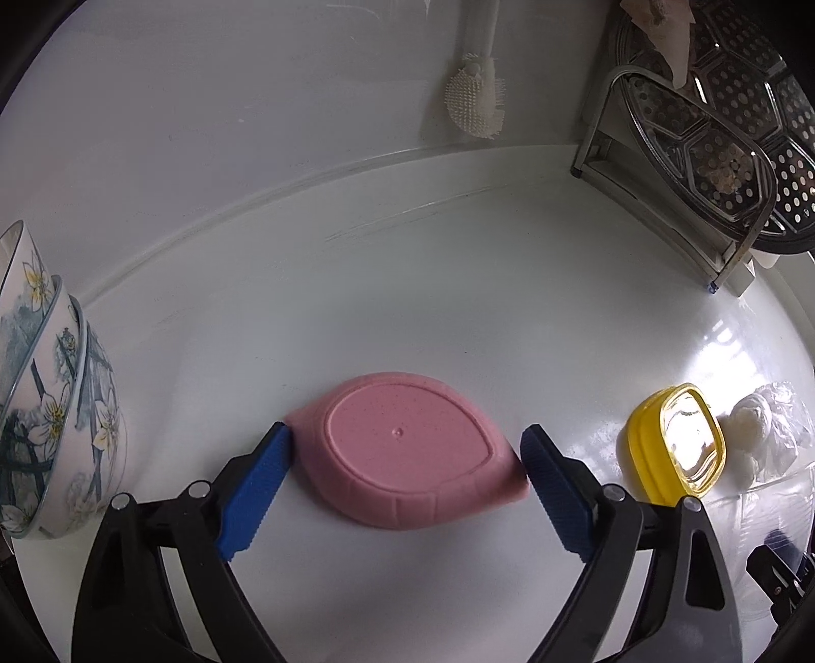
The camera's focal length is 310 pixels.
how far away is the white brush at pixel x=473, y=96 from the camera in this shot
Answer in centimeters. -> 15.3 centimeters
